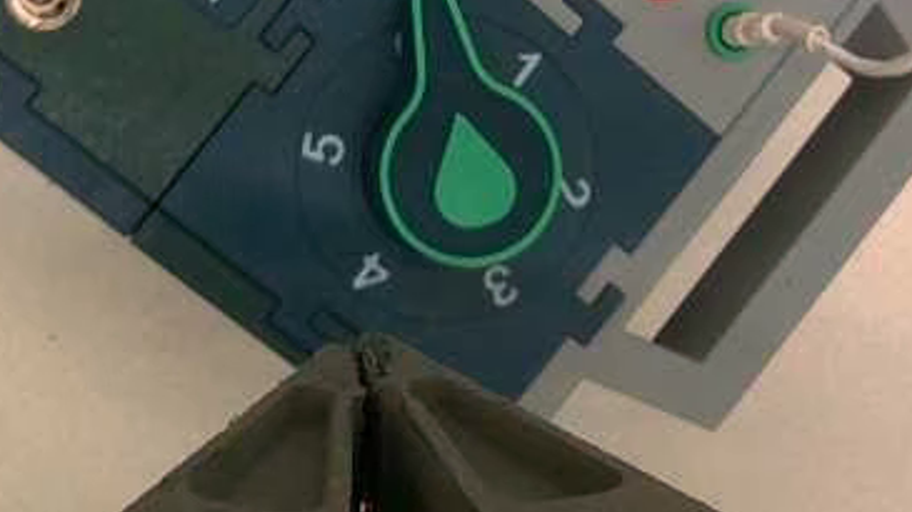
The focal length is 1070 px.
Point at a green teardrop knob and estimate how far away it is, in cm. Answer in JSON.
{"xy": [463, 156], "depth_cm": 23.7}
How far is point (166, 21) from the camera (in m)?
0.249
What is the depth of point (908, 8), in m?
0.271
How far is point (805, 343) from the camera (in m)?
0.368
